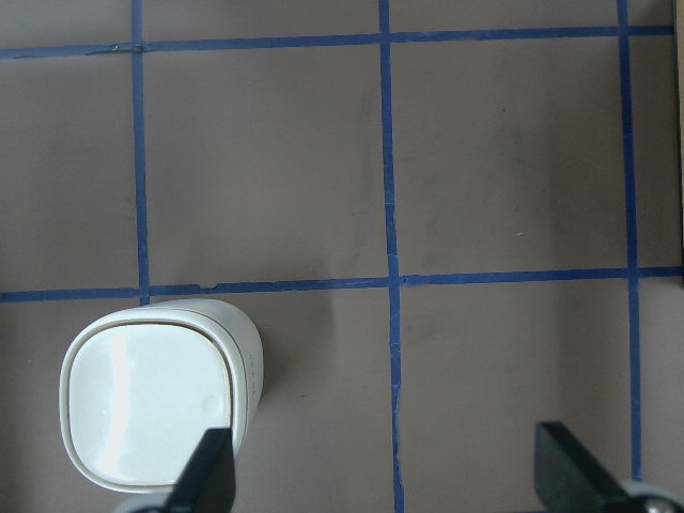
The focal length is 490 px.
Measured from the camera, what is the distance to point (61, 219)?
0.479 metres

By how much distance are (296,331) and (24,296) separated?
0.269m

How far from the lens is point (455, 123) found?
482 mm

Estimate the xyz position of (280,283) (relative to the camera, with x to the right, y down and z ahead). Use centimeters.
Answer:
(-6.6, 3.0, 48.3)

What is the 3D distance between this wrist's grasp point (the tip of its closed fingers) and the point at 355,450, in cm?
35.4

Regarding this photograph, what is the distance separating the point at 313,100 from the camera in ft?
1.577

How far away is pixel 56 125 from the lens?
0.478 metres

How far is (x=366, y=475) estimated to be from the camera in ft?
1.599

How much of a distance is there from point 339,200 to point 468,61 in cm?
18.5

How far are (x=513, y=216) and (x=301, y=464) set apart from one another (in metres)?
0.321

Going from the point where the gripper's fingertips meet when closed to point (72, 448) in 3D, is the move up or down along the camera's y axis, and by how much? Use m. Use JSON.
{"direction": "down", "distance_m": 0.078}

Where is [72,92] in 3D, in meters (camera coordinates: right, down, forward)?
(-0.268, -0.156, 0.477)

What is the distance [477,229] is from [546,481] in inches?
14.37

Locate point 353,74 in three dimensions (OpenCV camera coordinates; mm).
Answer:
(5, -174, 481)

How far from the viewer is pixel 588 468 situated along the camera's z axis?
0.385 ft

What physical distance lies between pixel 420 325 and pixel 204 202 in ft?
0.796

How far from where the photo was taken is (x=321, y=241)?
0.483m

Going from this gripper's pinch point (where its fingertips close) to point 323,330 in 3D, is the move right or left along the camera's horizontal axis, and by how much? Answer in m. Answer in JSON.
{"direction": "left", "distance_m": 0.035}

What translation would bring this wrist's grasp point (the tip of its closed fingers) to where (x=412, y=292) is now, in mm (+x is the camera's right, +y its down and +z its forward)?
(52, -22, 325)

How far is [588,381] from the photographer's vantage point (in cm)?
48.8

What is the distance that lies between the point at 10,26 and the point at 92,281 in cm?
26.1

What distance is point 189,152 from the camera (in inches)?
18.89
